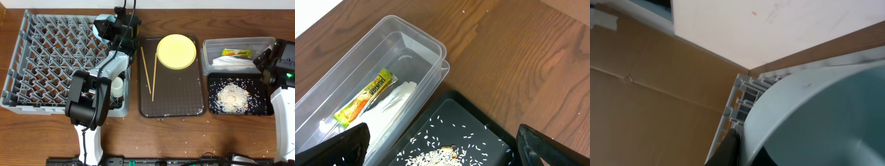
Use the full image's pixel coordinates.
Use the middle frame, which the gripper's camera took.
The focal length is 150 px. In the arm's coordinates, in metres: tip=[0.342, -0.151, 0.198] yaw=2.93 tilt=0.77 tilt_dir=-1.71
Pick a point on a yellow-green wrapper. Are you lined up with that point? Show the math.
Yellow-green wrapper: at (364, 99)
Where the gripper would land, going straight down: (447, 136)
Offset right in the image: about -0.162 m
Offset up in the image: about 0.065 m
Image right, in the arm's axes = (cos(yaw), sin(yaw)) = (cos(2.93), sin(2.93)) = (-0.978, 0.210)
Image up, in the arm's axes = (-sin(yaw), cos(yaw)) = (-0.210, -0.978)
Move = offset right * image right + offset up * image up = -0.162 * (-0.978, 0.210) + 0.065 * (-0.210, -0.978) = (0.145, -0.098) m
Goal = tip + move = (0.342, -0.151) + (0.145, -0.098) = (0.487, -0.249) m
Distance to move = sqrt(0.145^2 + (-0.098)^2) = 0.175 m
Lined up (within 0.02 m)? 0.175 >= 0.02, so no
